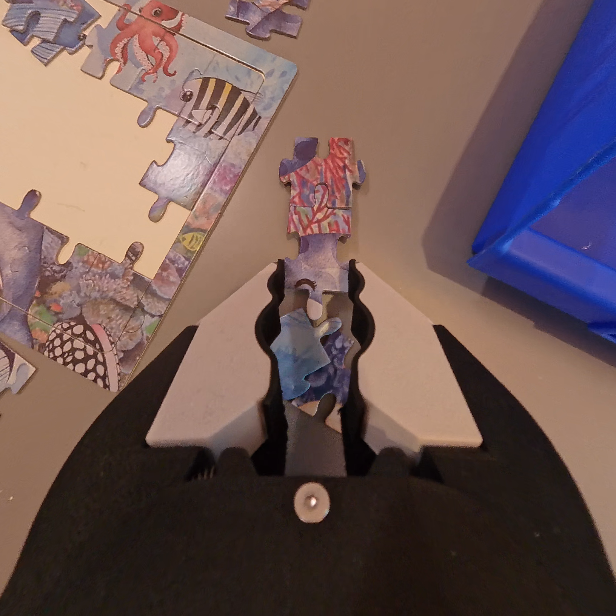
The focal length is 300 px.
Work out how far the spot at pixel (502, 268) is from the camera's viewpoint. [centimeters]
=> about 12.7 centimeters
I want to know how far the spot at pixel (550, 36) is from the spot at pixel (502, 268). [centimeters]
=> about 16.7 centimeters
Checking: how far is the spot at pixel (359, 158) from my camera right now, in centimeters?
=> about 17.2 centimeters
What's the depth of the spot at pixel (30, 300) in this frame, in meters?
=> about 0.175 meters
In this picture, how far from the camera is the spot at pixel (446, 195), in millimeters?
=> about 169 millimeters
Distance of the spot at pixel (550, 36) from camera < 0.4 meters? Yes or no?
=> yes
